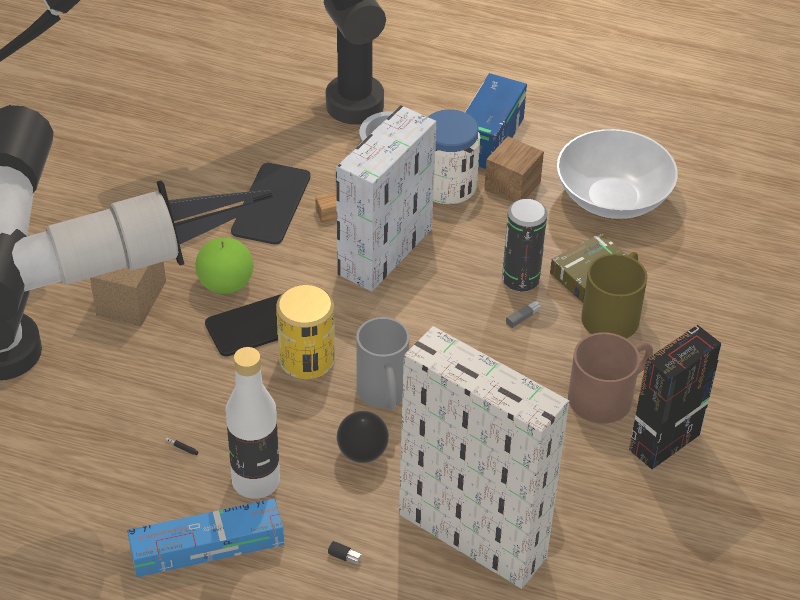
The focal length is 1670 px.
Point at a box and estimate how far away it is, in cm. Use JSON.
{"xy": [497, 112], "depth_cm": 247.6}
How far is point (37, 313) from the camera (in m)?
2.28
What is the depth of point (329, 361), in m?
2.20
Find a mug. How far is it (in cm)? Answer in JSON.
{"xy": [614, 294], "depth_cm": 219.9}
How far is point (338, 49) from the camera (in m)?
2.49
